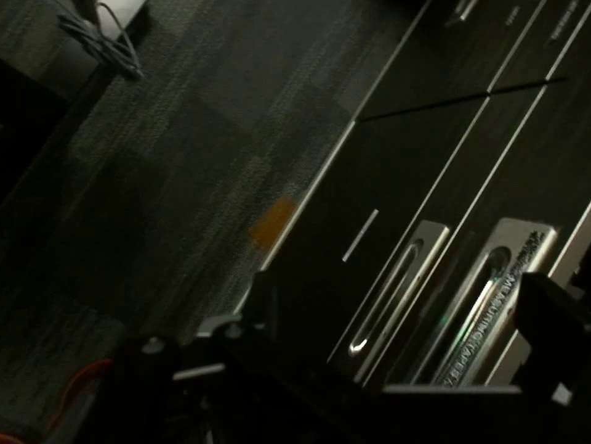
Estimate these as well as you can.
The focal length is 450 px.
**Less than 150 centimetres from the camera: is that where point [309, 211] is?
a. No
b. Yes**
b

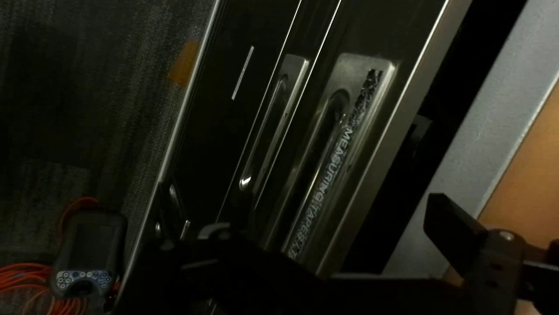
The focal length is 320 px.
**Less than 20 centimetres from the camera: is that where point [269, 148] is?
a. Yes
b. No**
b

